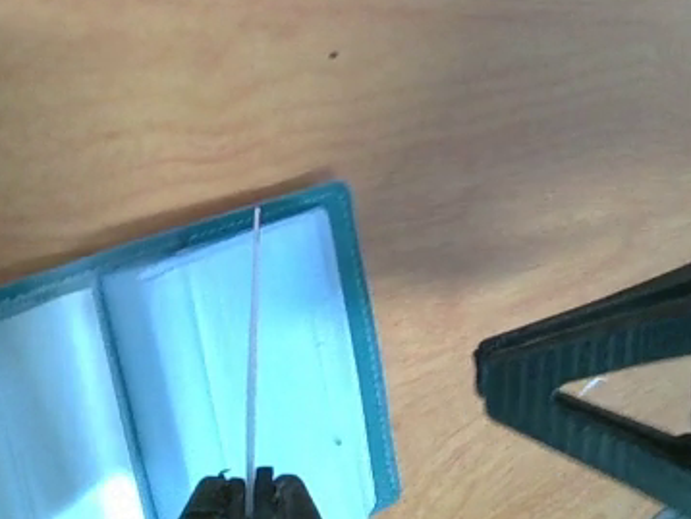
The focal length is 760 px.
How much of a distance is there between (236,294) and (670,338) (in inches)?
3.81

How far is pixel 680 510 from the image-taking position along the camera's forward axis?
0.169 m

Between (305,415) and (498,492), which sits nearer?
(305,415)

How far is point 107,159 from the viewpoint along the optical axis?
0.565 ft

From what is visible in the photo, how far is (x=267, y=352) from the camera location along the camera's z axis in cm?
19.4

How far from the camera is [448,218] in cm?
27.1

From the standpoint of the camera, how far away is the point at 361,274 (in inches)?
9.00

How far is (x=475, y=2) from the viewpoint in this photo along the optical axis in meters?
0.280

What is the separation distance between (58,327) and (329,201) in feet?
0.294

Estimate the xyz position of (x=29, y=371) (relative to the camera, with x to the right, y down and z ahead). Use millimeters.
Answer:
(-65, 23, 149)

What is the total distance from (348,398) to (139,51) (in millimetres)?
111

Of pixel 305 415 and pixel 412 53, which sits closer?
pixel 305 415

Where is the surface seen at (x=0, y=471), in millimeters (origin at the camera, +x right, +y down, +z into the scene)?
(-68, 42, 141)

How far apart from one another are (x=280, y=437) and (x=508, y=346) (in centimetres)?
6.2

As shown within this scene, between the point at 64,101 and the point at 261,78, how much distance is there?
2.37 inches

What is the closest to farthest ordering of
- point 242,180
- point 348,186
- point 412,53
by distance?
point 242,180
point 348,186
point 412,53

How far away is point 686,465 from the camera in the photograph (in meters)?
0.169

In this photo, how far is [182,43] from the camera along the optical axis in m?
0.187

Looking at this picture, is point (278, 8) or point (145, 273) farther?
point (278, 8)

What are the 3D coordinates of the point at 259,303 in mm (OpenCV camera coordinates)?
(-22, 11, 191)

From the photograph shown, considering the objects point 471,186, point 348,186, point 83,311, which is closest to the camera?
point 83,311

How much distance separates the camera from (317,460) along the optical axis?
20.8 centimetres

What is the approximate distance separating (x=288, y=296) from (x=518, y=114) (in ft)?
0.481
